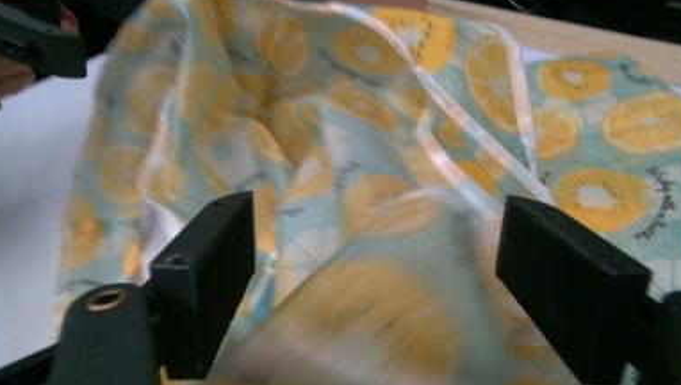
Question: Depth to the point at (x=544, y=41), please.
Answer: 37.7 centimeters.

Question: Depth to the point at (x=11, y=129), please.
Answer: 42.1 centimeters.

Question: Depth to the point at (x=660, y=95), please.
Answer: 24.4 centimeters.

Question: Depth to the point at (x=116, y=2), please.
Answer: 23.7 centimeters.

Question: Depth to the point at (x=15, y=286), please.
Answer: 26.2 centimeters.

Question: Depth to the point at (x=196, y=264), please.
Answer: 6.7 centimeters.

